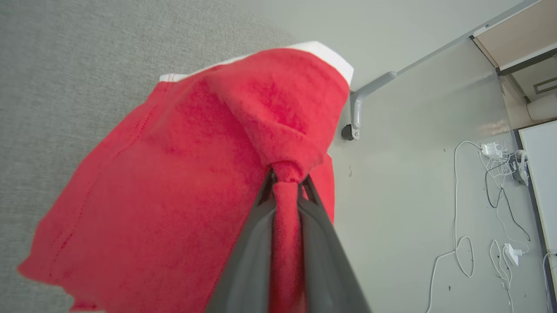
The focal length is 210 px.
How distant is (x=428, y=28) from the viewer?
569mm

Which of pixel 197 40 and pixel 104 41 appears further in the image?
pixel 197 40

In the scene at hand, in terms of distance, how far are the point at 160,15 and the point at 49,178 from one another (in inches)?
7.06

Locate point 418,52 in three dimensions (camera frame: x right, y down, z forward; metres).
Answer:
(0.433, -0.316, 0.645)

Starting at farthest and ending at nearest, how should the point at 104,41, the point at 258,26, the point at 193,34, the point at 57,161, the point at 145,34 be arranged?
the point at 258,26, the point at 193,34, the point at 145,34, the point at 104,41, the point at 57,161

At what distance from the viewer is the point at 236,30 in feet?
0.878

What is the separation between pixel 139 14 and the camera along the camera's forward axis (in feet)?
0.669

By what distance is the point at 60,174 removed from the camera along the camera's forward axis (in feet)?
0.486

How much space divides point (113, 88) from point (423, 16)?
69.9cm

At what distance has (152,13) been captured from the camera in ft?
0.693

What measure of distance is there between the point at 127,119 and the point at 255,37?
19.2cm

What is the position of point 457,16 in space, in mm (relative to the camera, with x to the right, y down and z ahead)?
(460, -356, 524)

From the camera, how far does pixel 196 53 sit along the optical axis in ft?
0.746

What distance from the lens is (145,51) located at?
198 mm

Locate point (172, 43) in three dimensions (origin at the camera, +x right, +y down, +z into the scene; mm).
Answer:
(-106, -114, 215)

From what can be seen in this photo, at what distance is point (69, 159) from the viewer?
152 millimetres

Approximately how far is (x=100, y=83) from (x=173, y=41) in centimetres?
8.2

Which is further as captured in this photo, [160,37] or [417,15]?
[417,15]

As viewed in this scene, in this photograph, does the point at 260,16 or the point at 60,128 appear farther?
the point at 260,16

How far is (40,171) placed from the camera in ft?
0.466

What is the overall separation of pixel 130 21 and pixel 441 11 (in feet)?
2.224

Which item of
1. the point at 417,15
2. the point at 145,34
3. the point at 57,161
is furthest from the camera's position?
the point at 417,15

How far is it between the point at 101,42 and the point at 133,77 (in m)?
0.039
